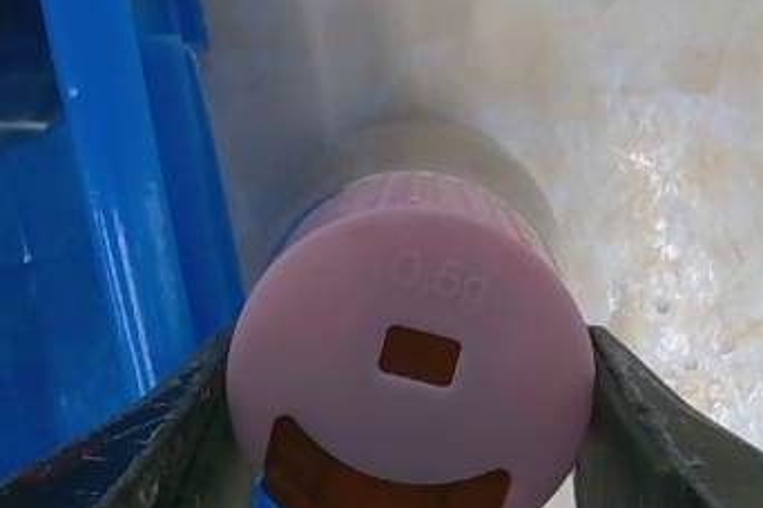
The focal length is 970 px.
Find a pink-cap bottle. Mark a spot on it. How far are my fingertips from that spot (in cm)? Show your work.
Where the fingertips would meet: pixel (421, 349), depth: about 14.9 cm
Pink-cap bottle: pixel (409, 348), depth: about 11.7 cm
Ahead = object depth - fingertip depth = 11.7 - 14.9 = -3.2 cm
Right of the fingertips: about -0.1 cm
Down from the fingertips: about -0.4 cm
Total distance = sqrt(ahead^2 + right^2 + down^2) = sqrt((-3.2)^2 + (-0.1)^2 + (-0.4)^2) = 3.2 cm
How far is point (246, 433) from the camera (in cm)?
11.8
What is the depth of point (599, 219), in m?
0.228
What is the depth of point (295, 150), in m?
0.224
